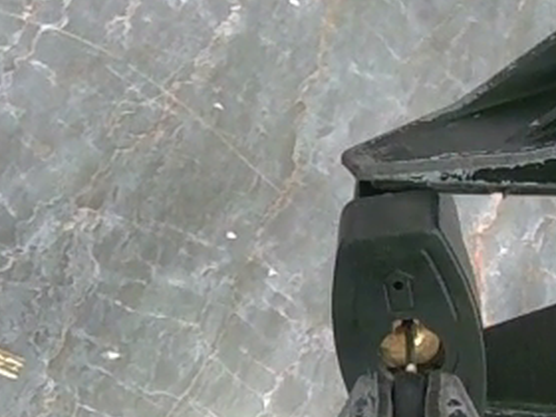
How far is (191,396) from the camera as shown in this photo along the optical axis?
0.347 meters

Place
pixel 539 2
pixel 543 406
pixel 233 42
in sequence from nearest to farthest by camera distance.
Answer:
1. pixel 543 406
2. pixel 233 42
3. pixel 539 2

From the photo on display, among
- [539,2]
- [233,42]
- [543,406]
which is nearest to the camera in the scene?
[543,406]

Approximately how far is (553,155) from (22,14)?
0.254 m

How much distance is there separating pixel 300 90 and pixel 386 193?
0.791 ft

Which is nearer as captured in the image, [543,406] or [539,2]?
[543,406]

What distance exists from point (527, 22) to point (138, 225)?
0.283 metres

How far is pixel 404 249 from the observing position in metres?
0.160

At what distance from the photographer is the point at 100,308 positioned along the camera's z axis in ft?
1.111

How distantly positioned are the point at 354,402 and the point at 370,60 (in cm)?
33.2

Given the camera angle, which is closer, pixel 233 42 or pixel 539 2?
pixel 233 42

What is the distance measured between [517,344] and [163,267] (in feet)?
0.604

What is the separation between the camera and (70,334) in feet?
1.084

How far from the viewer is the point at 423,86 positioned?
45.4 cm

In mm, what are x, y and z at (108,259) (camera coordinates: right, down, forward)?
(-64, 20, 345)

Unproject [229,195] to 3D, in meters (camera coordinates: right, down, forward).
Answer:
(-0.019, -0.005, 0.379)

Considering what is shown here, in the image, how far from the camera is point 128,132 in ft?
1.191

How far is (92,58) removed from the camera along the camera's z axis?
36.3 cm

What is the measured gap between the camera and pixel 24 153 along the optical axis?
1.116 feet

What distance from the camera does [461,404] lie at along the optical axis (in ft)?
0.397

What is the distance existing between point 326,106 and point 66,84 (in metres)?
0.121

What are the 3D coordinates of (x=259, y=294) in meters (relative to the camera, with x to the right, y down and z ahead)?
(-0.007, 0.037, 0.374)
